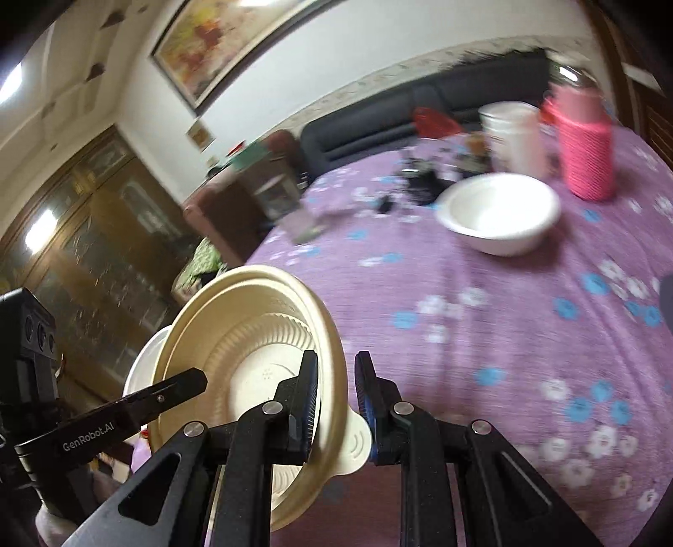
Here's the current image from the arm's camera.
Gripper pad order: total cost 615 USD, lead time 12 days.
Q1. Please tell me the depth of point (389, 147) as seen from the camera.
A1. Depth: 122.5 centimeters.

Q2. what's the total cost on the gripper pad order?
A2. 615 USD

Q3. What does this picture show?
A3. A wrist-camera view of a black gripper at a cream basin, by a table covered with a purple flowered cloth.

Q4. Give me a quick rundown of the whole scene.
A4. A black gripper labelled GenRobot.AI is at a table with a purple floral cloth, with a cream basin at its jaws. A white bowl, a pink bottle and some other items sit further back on the table. Behind it are dark seating, a framed painting on the wall and a wooden cabinet or door with glass panels.

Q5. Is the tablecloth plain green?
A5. No, it's purple with flowers.

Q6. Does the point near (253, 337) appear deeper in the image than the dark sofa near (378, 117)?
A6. no

